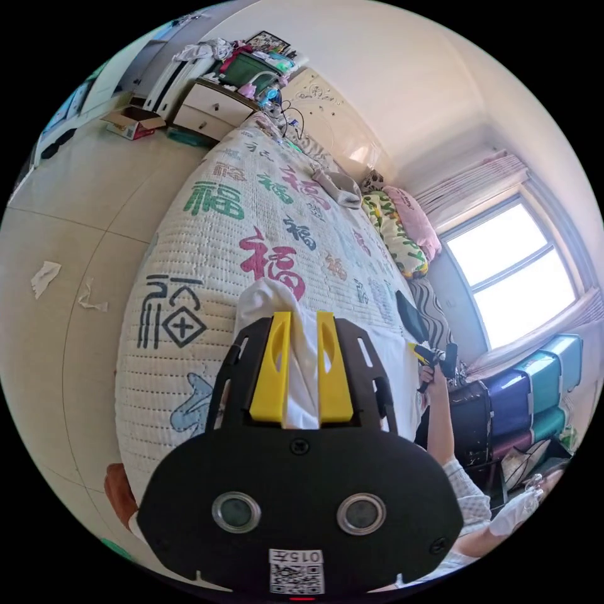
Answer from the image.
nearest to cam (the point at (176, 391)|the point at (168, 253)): point at (176, 391)
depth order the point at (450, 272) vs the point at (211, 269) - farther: point at (450, 272)
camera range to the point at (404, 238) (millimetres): 1369
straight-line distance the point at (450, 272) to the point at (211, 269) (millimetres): 2145
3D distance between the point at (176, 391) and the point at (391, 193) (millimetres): 2169
